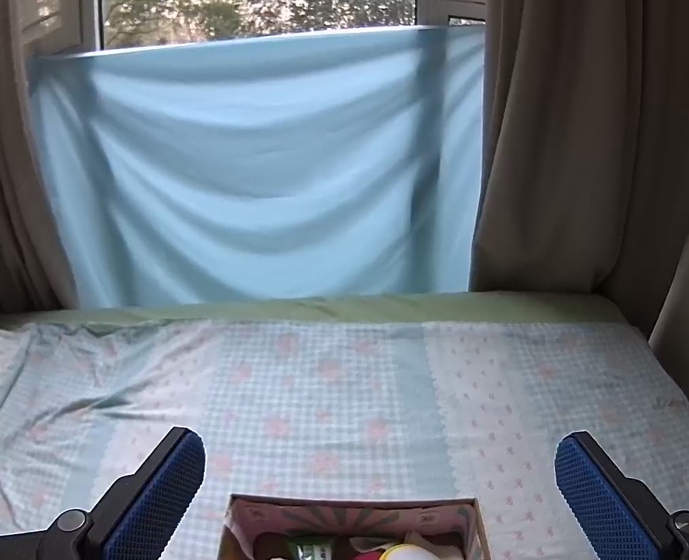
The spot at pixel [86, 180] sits 104.5cm from the camera.
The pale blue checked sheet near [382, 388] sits 74.9cm from the camera.
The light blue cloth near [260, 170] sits 105.9cm from the camera.
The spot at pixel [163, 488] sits 9.1cm from the camera.
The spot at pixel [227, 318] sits 93.5cm from the camera.
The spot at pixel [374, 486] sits 57.8cm from the camera.
